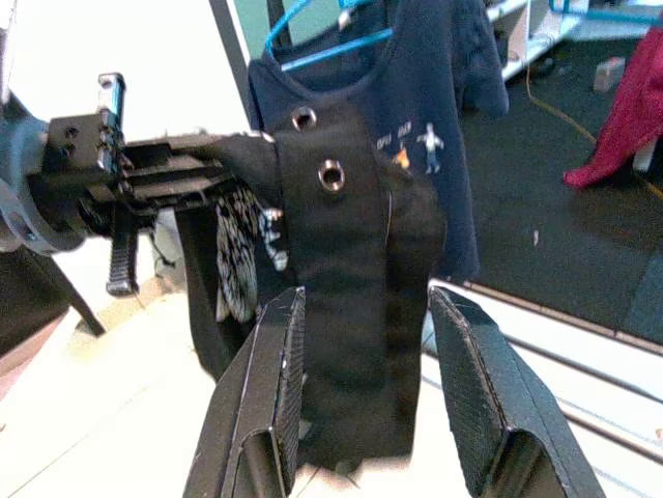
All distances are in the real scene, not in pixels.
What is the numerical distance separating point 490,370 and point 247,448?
45 mm

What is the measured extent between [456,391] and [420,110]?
0.51 meters

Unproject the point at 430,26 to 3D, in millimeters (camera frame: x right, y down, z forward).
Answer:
(115, -254, 491)

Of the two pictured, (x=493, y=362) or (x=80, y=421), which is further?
(x=80, y=421)

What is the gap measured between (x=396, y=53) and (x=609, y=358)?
77.4 cm

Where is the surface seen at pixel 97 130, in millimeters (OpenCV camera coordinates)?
(-94, -46, 169)

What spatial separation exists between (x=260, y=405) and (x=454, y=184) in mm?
566

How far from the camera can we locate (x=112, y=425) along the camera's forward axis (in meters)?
1.01

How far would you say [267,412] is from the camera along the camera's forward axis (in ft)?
0.24

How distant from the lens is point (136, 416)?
3.327 ft

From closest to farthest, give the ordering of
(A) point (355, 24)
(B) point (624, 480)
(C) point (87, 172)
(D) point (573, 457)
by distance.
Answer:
(D) point (573, 457), (C) point (87, 172), (A) point (355, 24), (B) point (624, 480)

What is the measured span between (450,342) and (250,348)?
0.145 ft

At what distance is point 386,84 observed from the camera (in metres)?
0.53

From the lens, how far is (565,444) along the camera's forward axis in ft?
0.22

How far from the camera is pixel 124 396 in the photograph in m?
1.06

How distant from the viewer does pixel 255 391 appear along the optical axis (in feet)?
0.25

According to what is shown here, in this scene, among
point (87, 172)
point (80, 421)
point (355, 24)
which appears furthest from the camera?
point (80, 421)

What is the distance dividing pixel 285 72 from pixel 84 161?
42.5 cm

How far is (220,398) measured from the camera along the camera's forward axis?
7.5 centimetres

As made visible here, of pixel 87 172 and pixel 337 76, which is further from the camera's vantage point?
pixel 337 76

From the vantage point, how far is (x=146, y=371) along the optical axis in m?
1.11

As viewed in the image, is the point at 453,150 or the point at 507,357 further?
the point at 453,150

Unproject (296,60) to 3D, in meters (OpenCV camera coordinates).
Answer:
(-0.045, -0.236, 0.542)
